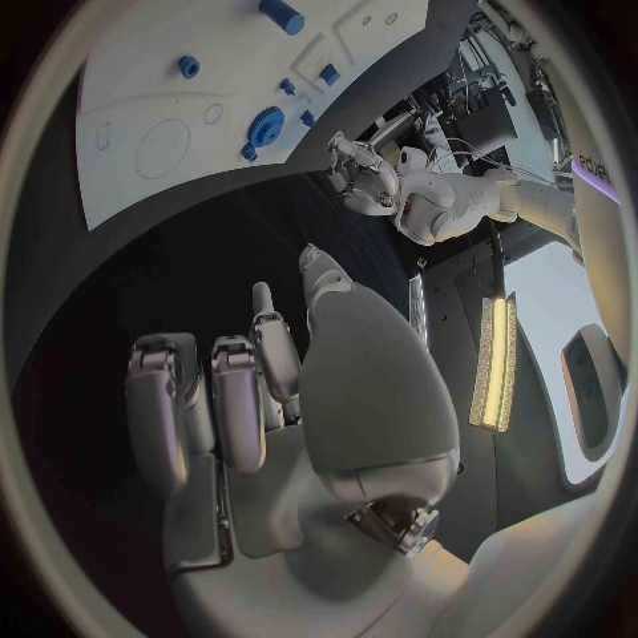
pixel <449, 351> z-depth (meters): 1.55
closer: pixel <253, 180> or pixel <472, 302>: pixel <253, 180>
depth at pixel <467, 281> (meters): 1.79
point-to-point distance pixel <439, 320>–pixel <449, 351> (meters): 0.41
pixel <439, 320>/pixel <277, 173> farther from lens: pixel <439, 320>
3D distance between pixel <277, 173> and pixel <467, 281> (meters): 2.49
